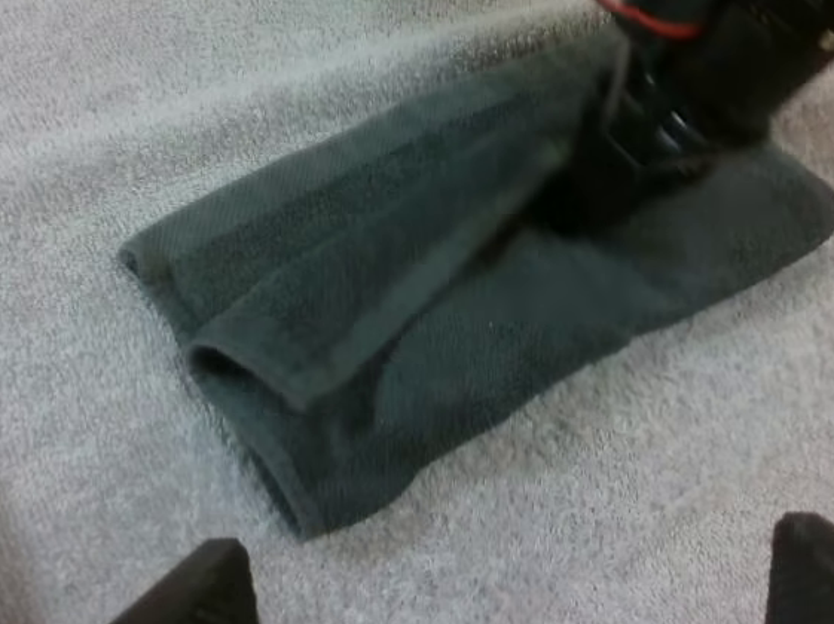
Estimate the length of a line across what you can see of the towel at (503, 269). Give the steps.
True size ~ 12.6 cm
Edge pixels: (404, 103), (567, 374)
Size in pixels = sqrt((567 - 404)**2 + (374 - 103)**2) = 316 px
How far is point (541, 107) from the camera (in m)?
0.38
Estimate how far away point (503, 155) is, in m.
0.36
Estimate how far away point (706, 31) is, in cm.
27.2
